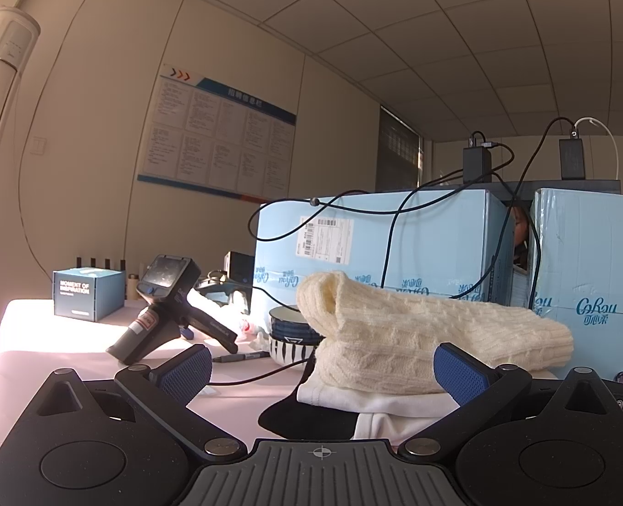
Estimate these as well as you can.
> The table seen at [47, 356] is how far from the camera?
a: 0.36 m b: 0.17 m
a
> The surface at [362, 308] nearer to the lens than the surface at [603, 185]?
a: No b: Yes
b
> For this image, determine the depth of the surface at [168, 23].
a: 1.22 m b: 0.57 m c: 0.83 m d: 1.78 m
d
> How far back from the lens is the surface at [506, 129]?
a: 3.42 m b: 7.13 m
a
